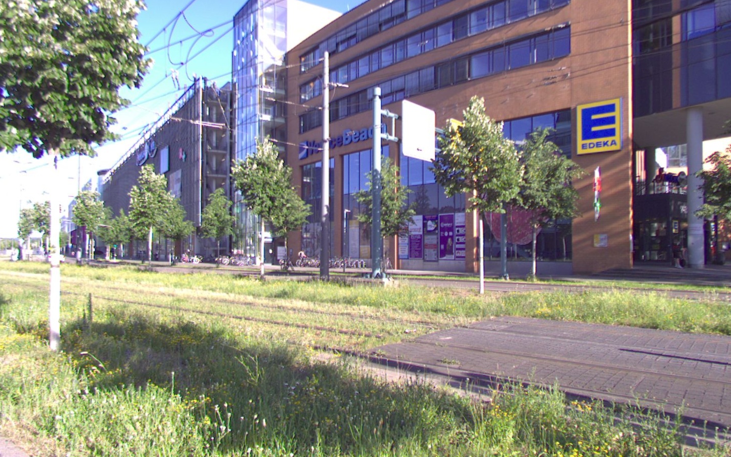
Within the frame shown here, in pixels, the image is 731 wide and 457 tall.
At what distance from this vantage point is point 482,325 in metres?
11.2

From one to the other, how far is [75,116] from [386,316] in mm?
8455

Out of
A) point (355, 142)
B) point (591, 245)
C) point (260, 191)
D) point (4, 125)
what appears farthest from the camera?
point (355, 142)

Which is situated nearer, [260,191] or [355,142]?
[260,191]

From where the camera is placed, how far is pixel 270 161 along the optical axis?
2290 centimetres

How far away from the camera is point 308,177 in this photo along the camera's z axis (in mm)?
55576

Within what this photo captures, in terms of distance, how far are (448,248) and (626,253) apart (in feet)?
40.7

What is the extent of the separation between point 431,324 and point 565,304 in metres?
4.52

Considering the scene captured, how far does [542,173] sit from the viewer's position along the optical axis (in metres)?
26.1

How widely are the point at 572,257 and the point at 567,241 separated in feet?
17.5

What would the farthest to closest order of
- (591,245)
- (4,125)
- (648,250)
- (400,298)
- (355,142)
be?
(355,142) → (648,250) → (591,245) → (400,298) → (4,125)

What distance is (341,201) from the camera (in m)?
48.2

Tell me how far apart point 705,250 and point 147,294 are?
100ft

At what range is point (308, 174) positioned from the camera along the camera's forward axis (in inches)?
2185

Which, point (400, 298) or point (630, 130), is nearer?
point (400, 298)

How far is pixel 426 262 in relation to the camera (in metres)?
40.0

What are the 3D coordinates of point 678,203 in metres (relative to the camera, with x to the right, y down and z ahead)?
(20.67, -1.59, 34.00)

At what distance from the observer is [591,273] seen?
31.3 meters

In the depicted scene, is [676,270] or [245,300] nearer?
[245,300]

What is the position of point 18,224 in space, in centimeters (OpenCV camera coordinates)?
(-3706, -40, 5321)

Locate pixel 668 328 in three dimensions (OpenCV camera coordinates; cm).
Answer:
(622, 199, 1053)

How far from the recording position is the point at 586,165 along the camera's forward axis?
31.7m

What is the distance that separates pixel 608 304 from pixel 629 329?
1.22 metres
